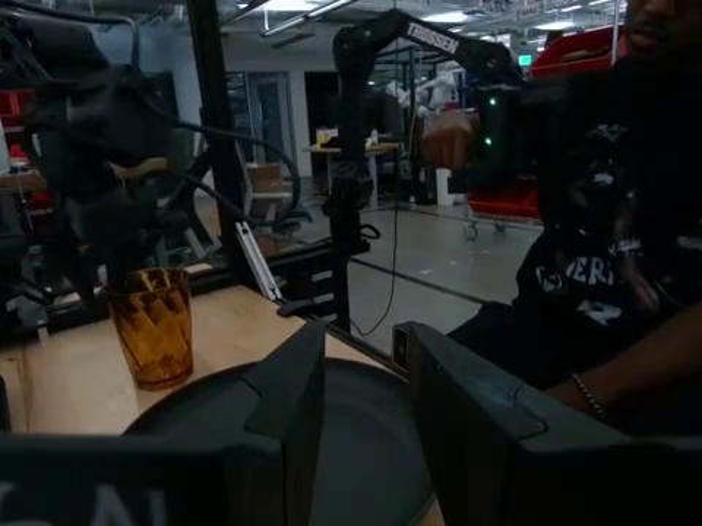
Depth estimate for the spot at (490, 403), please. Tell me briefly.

The spot at (490, 403) sits about 6.9 centimeters away.

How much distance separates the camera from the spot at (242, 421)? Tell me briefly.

Roughly 6.1 centimeters from the viewpoint.

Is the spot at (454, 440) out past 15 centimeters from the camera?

No

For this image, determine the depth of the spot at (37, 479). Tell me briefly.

That's 3.2 centimeters.

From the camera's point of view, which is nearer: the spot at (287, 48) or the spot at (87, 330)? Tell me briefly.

The spot at (87, 330), it seems.

